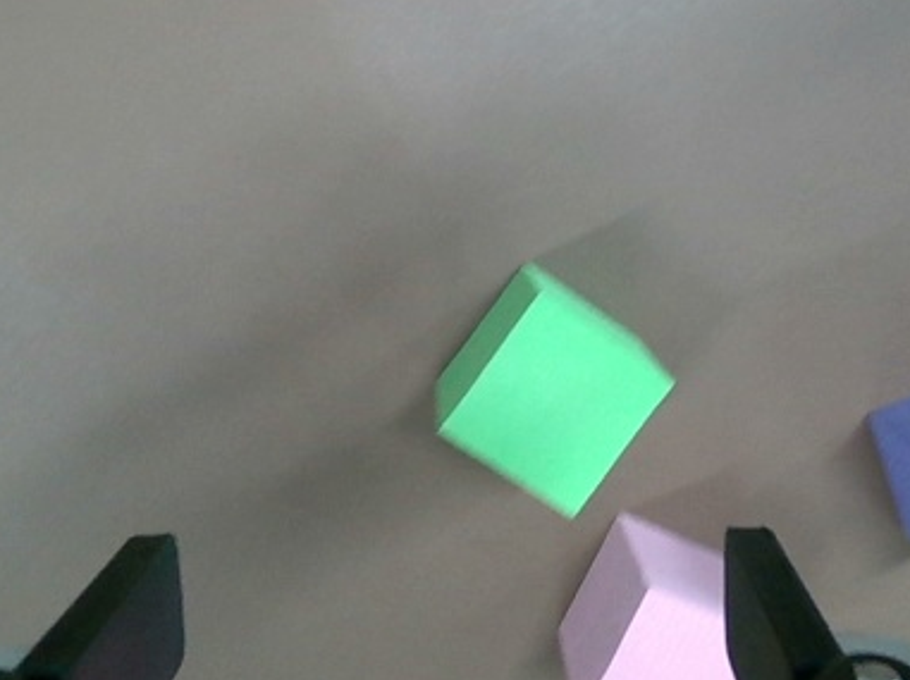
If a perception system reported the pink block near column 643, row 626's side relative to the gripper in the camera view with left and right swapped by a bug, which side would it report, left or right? left
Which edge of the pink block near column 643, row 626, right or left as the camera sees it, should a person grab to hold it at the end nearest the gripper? left
